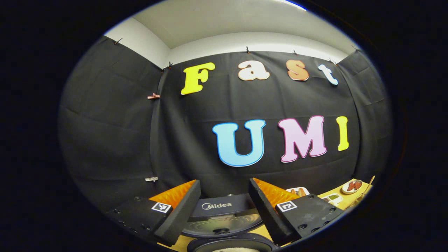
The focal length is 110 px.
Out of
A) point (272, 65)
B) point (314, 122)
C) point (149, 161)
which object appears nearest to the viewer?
point (314, 122)

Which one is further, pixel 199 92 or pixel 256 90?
pixel 199 92

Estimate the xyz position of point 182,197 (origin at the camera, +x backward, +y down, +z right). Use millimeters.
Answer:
(-87, 80, -42)

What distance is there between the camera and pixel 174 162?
674 millimetres

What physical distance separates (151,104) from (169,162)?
52.2cm

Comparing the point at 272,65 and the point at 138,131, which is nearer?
the point at 138,131

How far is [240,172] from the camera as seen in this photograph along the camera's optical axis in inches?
23.65

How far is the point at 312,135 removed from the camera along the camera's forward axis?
0.547 meters

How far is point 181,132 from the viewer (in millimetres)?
716

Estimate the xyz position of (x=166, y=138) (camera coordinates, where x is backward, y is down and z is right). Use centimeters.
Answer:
(-72.5, 8.7, -42.0)

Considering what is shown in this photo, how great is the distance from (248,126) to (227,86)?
0.366 metres

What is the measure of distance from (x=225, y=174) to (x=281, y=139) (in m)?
0.411

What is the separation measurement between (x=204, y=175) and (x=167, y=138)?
15.32 inches

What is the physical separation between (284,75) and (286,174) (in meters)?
0.777

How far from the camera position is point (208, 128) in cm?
71.6

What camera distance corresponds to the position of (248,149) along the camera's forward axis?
62.7 centimetres

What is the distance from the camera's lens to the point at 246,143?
2.101 feet

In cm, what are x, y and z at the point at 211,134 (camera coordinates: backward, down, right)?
(-70.0, 4.2, -7.9)

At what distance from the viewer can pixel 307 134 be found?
0.558 metres

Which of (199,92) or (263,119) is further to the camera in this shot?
(199,92)

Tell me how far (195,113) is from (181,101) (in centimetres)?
18.0

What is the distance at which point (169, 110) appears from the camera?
2.495 ft

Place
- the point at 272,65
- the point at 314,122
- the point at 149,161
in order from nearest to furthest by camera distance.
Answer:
the point at 314,122 → the point at 149,161 → the point at 272,65
